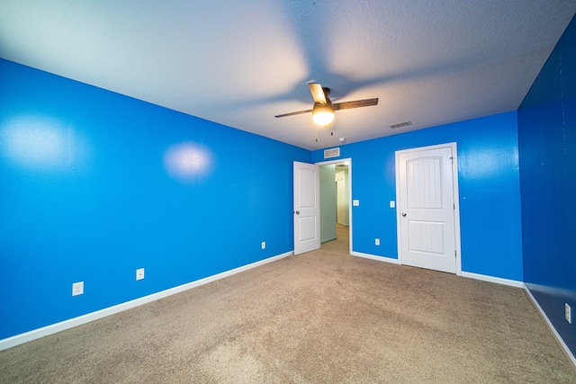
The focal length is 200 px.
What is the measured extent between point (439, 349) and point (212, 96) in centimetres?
332

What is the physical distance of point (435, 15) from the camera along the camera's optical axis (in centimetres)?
131

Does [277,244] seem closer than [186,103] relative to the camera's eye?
No

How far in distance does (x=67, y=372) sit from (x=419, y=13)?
354 centimetres

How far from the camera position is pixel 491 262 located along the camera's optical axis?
2895 millimetres

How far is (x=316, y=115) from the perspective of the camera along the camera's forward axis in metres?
2.03

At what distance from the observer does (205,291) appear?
8.83ft

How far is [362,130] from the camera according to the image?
3.58 metres

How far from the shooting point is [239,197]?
3.48 metres

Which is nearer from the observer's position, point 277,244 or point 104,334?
point 104,334

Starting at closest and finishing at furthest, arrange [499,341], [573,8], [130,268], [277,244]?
[573,8], [499,341], [130,268], [277,244]

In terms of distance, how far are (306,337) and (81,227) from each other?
250 centimetres

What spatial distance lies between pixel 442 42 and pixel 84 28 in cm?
265

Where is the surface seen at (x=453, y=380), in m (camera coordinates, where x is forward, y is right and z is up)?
(1.34, 1.12, -1.29)

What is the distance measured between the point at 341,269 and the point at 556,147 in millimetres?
2830

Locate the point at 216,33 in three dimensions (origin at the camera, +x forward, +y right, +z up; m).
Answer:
(1.45, -0.53, 1.17)

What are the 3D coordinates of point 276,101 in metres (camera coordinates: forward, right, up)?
(2.44, -0.14, 1.12)

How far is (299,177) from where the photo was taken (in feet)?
14.8

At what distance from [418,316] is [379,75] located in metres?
2.51

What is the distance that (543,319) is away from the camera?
1.96 meters

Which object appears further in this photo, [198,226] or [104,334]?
[198,226]

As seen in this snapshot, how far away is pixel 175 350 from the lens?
65.2 inches

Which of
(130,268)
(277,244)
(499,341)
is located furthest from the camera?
(277,244)
